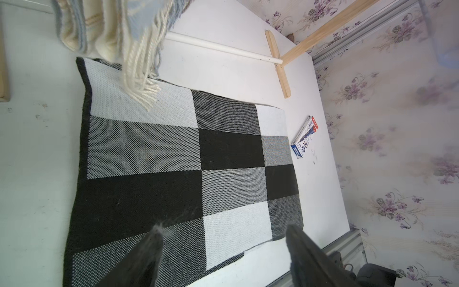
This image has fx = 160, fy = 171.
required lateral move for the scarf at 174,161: left
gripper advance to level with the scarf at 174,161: 15.6 centimetres
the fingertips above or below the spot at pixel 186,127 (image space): below
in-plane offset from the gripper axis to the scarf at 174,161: left 8.5 centimetres, down 5.7 centimetres
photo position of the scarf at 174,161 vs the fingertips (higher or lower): higher
